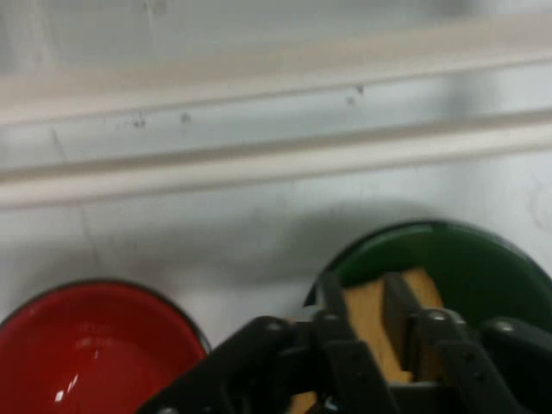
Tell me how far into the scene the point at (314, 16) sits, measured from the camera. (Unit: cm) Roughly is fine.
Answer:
about 37 cm
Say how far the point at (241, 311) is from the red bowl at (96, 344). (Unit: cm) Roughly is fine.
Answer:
about 10 cm
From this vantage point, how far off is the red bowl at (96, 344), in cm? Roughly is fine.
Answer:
about 35 cm
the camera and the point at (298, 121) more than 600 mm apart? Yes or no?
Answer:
no
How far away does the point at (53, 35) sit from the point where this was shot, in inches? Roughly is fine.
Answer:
about 15 in
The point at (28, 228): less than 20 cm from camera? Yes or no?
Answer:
no
